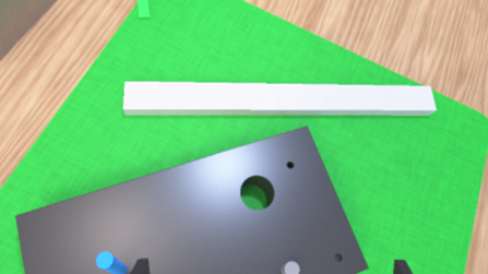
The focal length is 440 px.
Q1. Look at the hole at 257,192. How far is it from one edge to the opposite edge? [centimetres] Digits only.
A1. 2.2

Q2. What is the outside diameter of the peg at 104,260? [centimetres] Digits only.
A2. 0.7

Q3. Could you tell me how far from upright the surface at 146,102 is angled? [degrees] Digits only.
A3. 90

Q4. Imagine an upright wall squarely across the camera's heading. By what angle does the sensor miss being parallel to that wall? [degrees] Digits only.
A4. 69

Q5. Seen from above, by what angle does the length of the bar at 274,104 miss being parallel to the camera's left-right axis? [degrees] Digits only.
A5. 3

